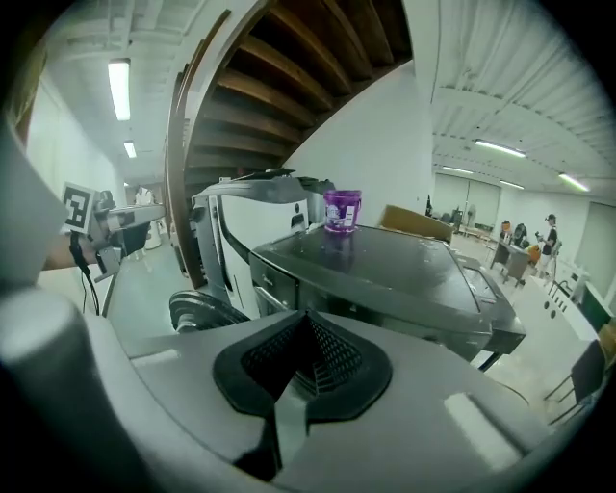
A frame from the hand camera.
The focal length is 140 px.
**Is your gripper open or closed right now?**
Open

**Between point <267, 173> and point <312, 146>, which is at greater depth? Answer in JSON.**
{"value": "point <312, 146>"}

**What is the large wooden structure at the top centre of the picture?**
A staircase

**What's the distance to the machine at pixel <385, 274> from the camera position, in centimeters? Answer in JSON.**
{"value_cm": 29.6}

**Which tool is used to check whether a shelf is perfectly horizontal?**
A spirit level

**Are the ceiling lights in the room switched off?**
No, they're on

